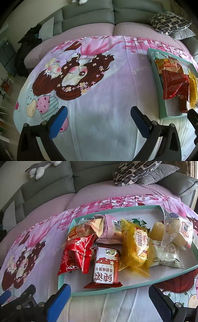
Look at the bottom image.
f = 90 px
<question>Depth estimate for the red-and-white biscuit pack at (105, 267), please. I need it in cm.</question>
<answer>About 14.6 cm from the camera.</answer>
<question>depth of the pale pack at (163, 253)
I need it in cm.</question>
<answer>14.7 cm.</answer>
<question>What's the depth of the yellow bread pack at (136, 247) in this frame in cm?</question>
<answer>The yellow bread pack at (136, 247) sits about 14.1 cm away.</answer>
